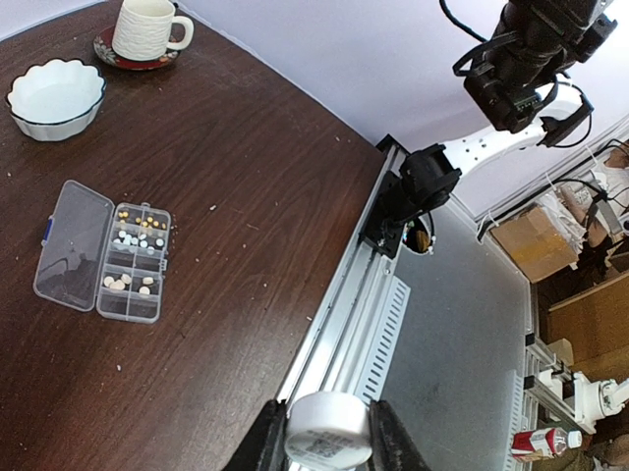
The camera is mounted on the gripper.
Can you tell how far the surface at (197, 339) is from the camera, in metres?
0.319 m
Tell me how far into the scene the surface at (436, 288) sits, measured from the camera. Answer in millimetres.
556 mm
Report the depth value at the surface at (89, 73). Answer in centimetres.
33.9 cm
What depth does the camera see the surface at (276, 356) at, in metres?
0.357 m
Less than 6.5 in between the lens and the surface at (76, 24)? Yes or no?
no
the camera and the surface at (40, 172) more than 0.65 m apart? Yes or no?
no
